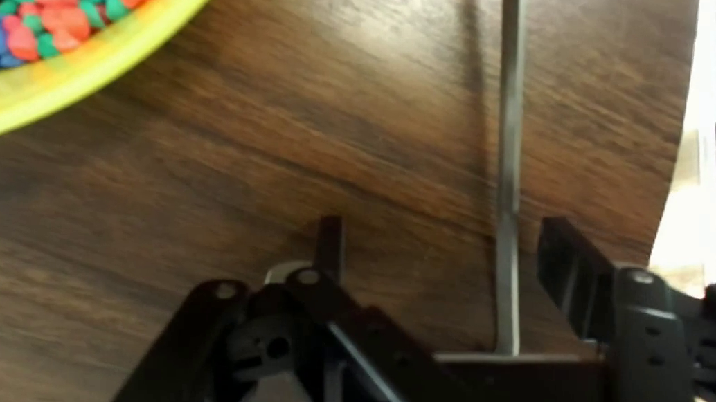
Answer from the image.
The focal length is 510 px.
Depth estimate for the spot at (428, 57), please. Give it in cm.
16.0

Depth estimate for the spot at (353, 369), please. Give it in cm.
9.2

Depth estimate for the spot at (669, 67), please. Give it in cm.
17.3

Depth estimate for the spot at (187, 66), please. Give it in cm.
14.9

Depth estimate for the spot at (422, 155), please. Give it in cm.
16.5

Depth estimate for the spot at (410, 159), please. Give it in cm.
16.5

